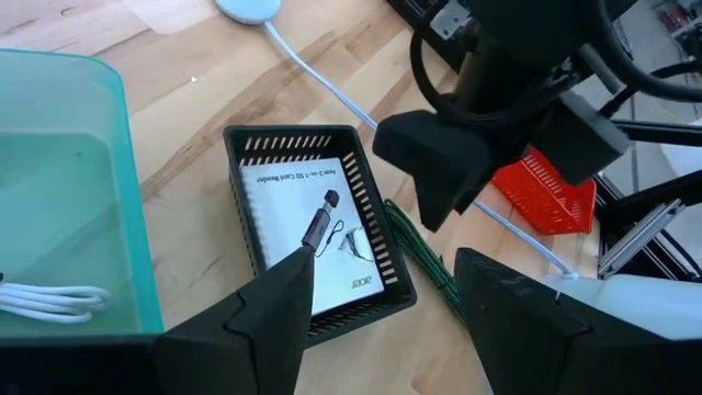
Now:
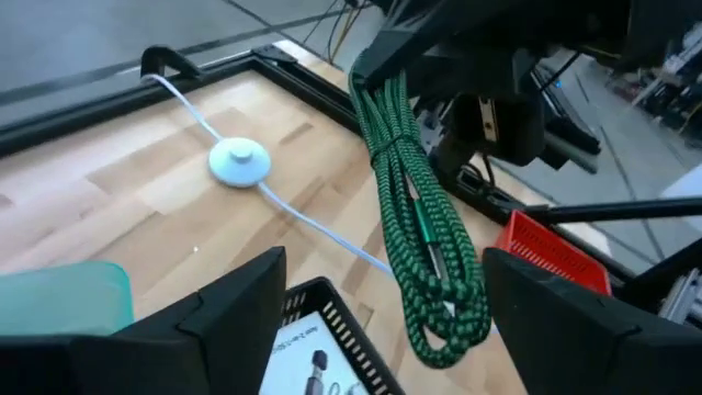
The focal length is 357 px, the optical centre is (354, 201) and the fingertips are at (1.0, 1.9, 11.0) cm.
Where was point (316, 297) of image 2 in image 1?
[339, 145]
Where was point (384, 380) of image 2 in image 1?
[381, 231]
